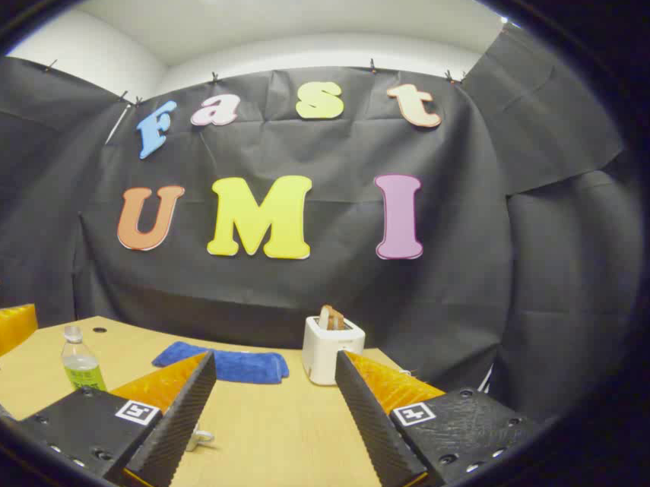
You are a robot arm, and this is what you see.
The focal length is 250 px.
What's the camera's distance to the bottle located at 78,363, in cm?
16.6 cm.
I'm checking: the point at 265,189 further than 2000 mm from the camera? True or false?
False.
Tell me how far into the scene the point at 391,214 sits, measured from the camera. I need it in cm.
79.4 cm.
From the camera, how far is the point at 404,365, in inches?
29.8 in.
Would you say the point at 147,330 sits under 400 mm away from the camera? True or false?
False.
